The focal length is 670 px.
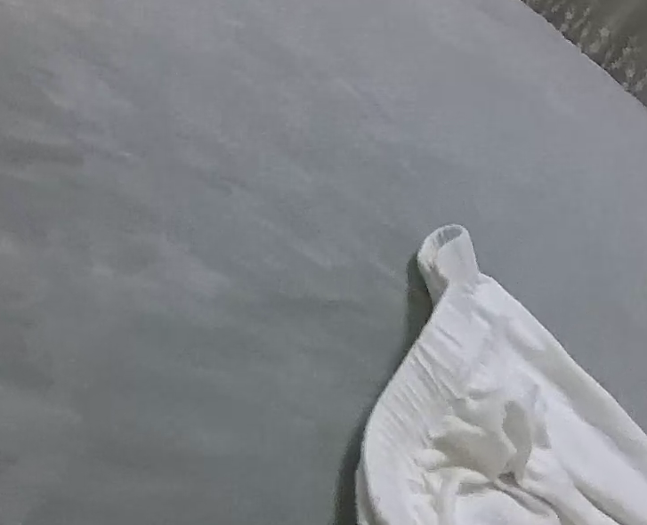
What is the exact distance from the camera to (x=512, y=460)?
23.7cm

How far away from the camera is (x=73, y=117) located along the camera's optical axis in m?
0.28

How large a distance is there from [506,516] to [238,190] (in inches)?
7.14

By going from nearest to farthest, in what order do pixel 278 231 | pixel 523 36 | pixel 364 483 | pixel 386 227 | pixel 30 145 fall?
pixel 364 483, pixel 30 145, pixel 278 231, pixel 386 227, pixel 523 36

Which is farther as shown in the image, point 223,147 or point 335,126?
point 335,126

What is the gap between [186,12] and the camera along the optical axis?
0.41m

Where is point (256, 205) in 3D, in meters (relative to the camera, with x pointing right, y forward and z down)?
(-0.030, 0.300, -0.026)

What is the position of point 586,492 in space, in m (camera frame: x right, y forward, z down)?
(0.112, 0.254, 0.095)

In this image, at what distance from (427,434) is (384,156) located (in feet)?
0.70

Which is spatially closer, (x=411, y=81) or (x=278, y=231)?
(x=278, y=231)

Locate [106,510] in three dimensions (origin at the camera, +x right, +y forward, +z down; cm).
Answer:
(-6.1, 16.8, 6.6)

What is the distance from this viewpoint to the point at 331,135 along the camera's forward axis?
1.267ft

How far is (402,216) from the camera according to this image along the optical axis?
364 mm

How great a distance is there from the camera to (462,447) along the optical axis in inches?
9.15

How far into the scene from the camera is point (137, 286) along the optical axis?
0.23 m

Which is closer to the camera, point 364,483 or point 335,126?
point 364,483

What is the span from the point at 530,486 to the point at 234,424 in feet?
0.38

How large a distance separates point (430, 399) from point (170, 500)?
10.6 centimetres

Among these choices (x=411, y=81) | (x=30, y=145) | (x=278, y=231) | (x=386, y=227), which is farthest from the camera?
(x=411, y=81)

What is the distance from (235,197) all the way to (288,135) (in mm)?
79

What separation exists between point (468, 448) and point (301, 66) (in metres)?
0.30

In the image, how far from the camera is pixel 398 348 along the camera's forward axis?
0.28 m

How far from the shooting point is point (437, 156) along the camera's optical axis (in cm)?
44.8
